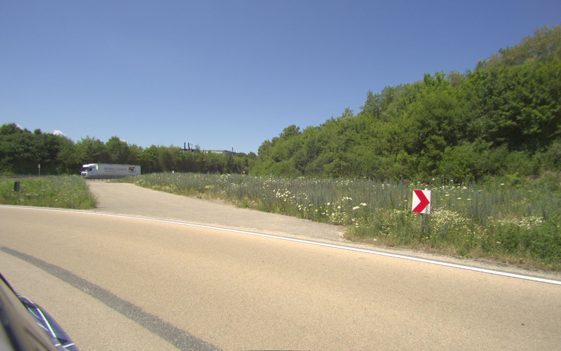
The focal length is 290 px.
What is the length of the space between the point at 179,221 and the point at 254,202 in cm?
411

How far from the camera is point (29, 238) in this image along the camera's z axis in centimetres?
719

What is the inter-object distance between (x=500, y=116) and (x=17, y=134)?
103 meters

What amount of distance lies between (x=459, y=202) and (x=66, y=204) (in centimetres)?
1489

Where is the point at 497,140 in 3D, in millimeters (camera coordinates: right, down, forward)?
(19837, -2996, 26160)

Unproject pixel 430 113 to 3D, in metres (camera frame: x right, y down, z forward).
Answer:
(15.88, -6.13, 29.94)

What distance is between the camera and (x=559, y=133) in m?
26.1

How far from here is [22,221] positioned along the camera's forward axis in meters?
9.81

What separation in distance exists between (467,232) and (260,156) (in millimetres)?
71239

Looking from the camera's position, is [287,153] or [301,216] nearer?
[301,216]

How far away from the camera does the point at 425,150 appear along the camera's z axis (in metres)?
29.5

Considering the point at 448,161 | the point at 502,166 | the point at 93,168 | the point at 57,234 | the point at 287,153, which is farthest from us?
the point at 93,168

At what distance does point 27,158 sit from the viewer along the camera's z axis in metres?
76.0

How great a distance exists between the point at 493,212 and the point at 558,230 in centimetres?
113

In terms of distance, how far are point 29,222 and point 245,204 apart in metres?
7.91

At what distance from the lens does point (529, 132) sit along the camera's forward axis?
24.1 metres

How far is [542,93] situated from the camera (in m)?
24.0

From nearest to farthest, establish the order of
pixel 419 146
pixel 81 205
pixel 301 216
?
pixel 301 216 → pixel 81 205 → pixel 419 146

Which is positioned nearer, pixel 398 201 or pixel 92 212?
pixel 398 201

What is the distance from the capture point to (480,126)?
89.5ft

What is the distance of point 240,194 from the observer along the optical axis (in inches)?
613

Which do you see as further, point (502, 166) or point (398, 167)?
point (398, 167)

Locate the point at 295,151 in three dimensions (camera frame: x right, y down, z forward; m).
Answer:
(3.94, -4.38, 58.16)
